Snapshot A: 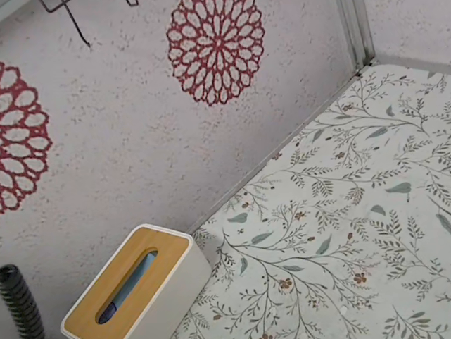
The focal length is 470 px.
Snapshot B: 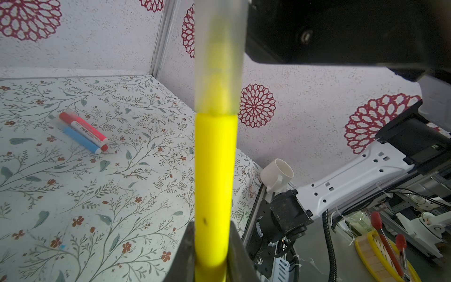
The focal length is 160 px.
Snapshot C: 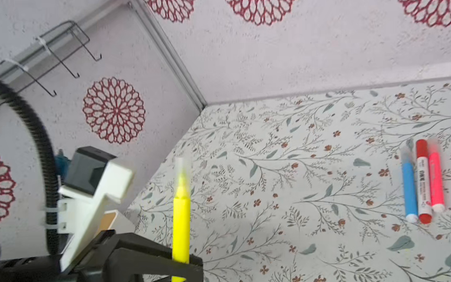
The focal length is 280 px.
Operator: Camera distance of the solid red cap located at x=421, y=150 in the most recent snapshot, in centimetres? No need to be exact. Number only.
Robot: 40
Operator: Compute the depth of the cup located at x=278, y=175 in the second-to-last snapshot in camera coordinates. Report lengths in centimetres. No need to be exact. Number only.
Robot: 54
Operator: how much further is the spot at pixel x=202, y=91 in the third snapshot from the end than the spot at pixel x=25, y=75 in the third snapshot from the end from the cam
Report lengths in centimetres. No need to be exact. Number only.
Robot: 14
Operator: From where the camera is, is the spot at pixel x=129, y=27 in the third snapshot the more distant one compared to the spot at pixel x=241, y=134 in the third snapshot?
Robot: yes
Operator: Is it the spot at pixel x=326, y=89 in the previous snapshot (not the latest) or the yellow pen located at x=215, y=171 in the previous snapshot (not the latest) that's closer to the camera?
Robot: yellow pen located at x=215, y=171 in the previous snapshot (not the latest)
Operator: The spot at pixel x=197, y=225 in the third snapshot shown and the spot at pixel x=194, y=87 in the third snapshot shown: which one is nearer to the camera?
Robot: spot at pixel x=197, y=225 in the third snapshot shown
